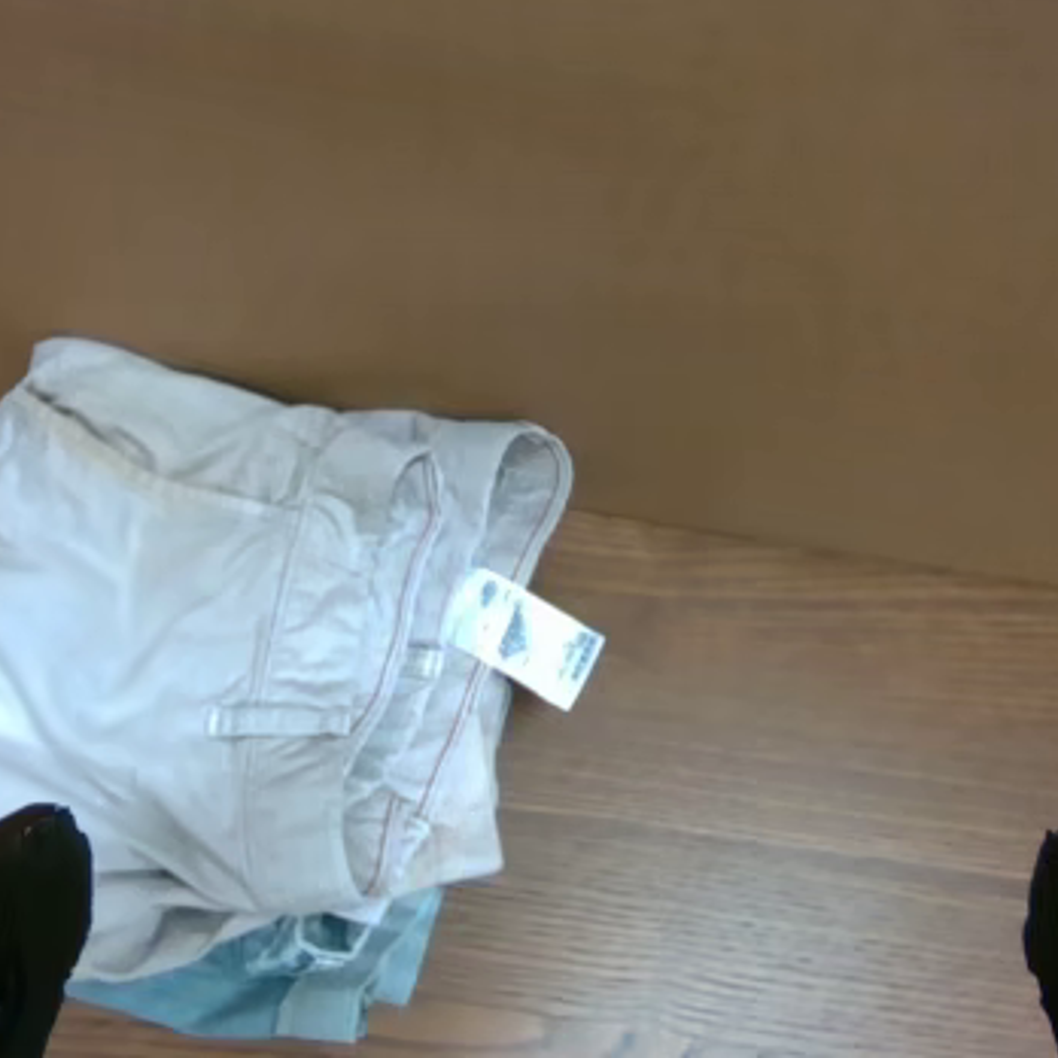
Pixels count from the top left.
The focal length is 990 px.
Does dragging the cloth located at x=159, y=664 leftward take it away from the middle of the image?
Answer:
Yes
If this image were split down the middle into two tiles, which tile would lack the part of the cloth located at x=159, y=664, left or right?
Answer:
Right
